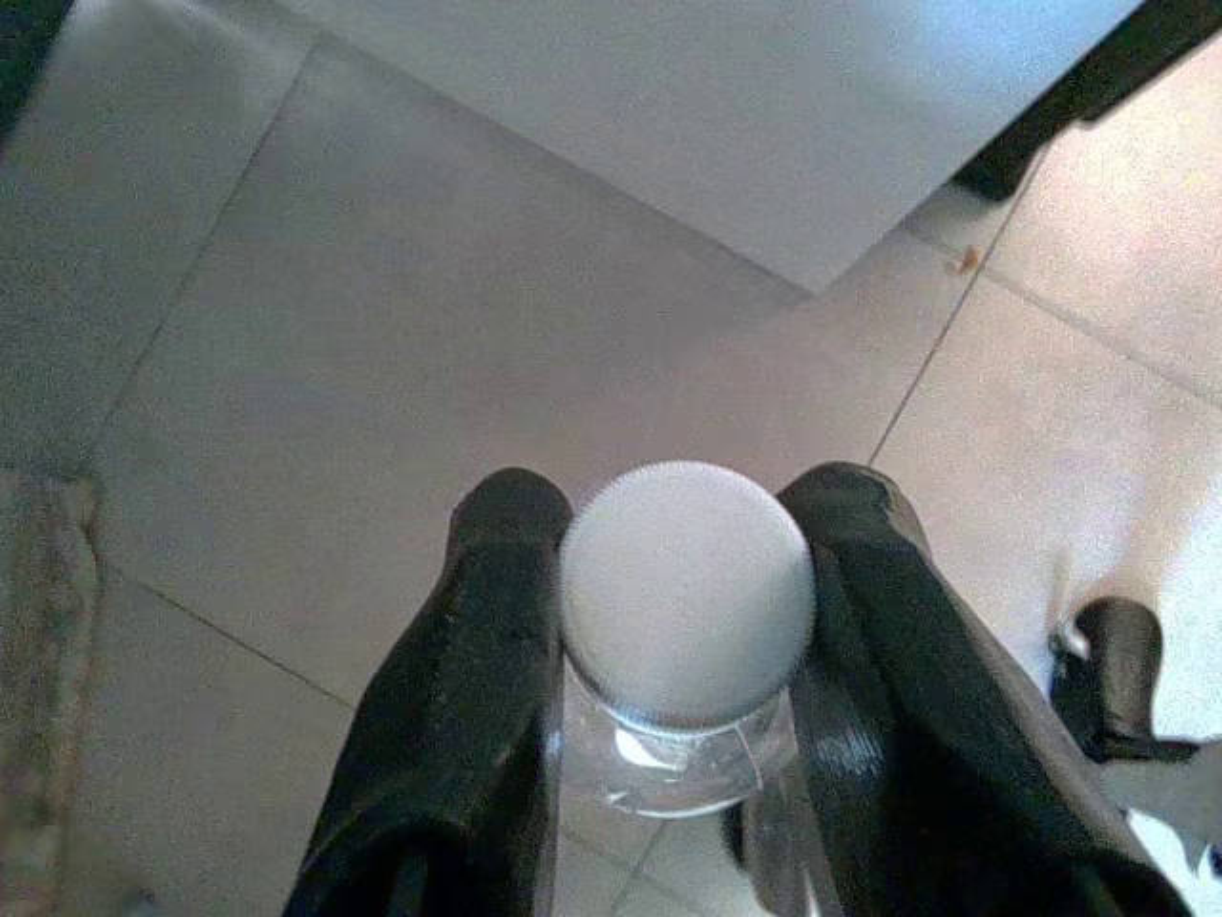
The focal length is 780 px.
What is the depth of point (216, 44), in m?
0.692
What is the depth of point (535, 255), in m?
0.665
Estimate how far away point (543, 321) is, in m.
0.663
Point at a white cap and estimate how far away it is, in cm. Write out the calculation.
Pixel: (684, 562)
Edge pixels: (688, 463), (688, 728)
Span in the image = 728 − 463 = 265 px
Real span ≈ 2.8 cm
Distance from the camera = focal length × real span / span in the image = 780 × 2.8 / 265 = 8.2 cm
